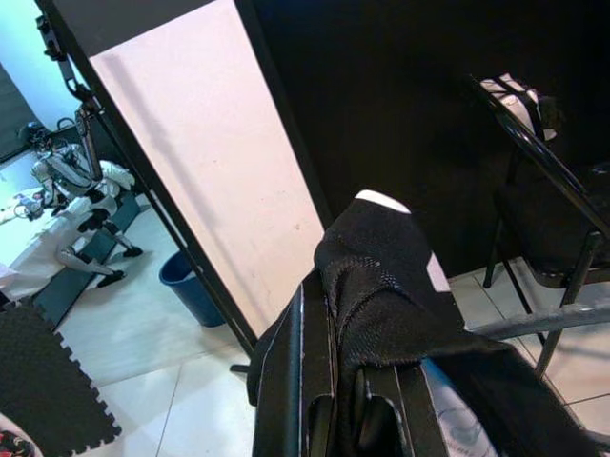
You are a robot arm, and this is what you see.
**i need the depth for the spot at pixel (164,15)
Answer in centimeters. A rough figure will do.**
78 centimeters

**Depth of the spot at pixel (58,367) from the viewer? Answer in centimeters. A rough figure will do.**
107 centimeters

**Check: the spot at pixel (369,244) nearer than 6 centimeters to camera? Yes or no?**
no

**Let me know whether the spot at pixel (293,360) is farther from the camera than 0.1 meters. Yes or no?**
no

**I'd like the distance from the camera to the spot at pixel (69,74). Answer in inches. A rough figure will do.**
33 inches

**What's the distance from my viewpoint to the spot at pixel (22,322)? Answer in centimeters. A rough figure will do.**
104 centimeters

